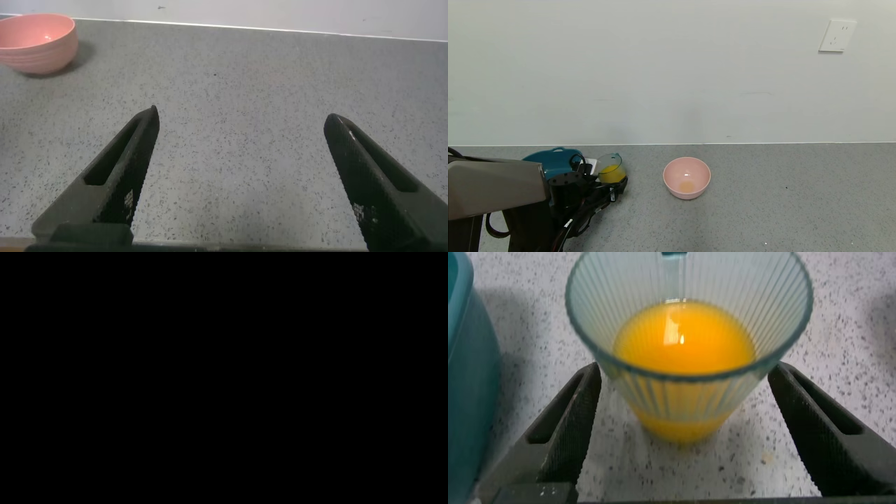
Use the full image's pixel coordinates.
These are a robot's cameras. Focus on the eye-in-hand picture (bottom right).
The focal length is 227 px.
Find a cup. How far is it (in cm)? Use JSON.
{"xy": [686, 403], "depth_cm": 7.2}
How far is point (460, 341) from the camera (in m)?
0.12
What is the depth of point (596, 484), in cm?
14.5
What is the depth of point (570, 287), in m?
0.08
